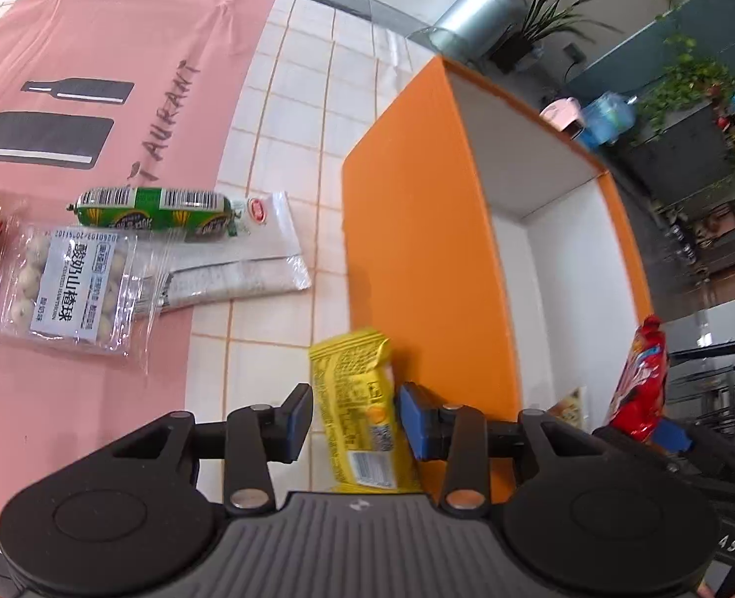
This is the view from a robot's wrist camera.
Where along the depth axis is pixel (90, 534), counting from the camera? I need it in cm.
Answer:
Somewhere near 3.8 cm.
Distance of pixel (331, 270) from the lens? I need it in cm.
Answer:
23.3 cm, roughly.
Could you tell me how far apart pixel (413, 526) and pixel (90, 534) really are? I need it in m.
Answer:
That's roughly 0.055 m.
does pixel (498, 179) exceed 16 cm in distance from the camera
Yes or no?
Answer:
Yes
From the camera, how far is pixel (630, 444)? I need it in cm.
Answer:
It's about 13.2 cm away.
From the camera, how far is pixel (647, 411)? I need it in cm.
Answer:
Around 13.7 cm.
